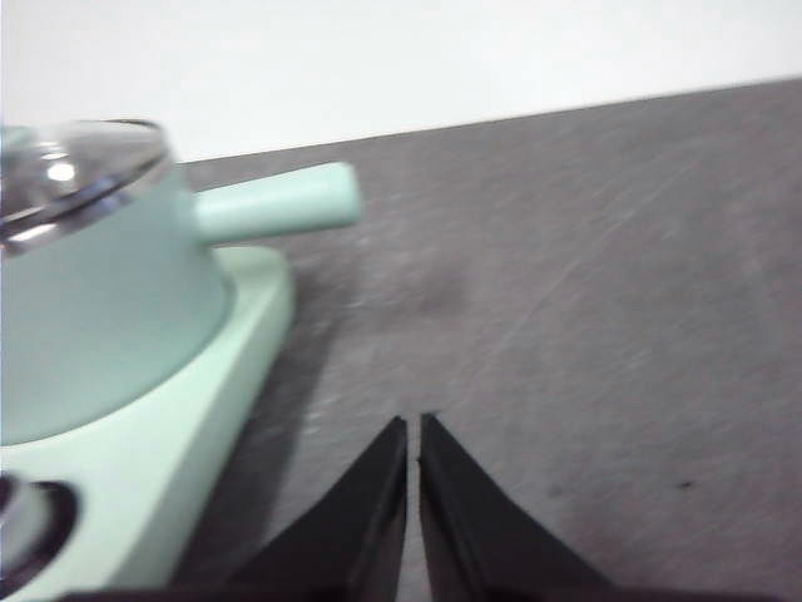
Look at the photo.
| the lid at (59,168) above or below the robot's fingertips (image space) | above |
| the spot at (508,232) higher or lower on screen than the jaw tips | higher |
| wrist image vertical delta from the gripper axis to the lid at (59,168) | 0.03 m up |
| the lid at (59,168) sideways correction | 0.17 m left |
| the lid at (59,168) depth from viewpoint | 0.27 m |
